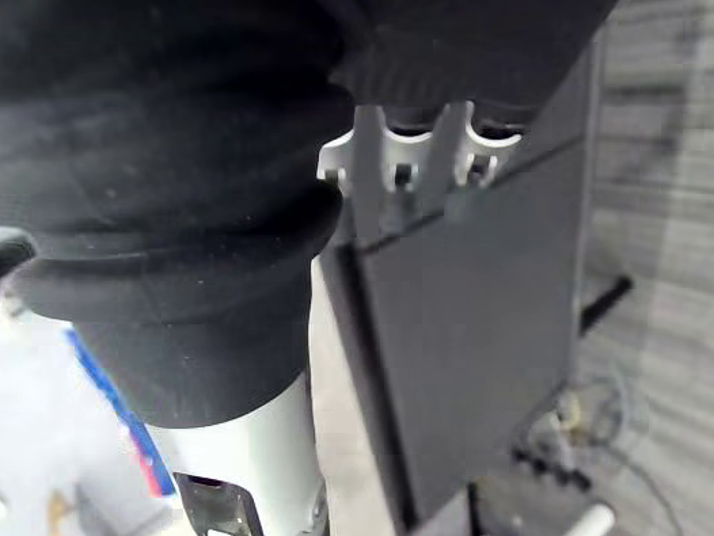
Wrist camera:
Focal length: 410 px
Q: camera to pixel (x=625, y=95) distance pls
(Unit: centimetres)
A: ~62.0 cm
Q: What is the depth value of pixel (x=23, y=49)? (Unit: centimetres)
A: ~3.9 cm
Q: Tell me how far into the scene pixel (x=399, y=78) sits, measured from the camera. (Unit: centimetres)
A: ~8.3 cm
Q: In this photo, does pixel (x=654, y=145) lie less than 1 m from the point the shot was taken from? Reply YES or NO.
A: YES
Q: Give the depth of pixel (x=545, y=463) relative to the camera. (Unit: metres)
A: ~1.218 m
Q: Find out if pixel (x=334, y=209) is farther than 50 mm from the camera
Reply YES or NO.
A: YES
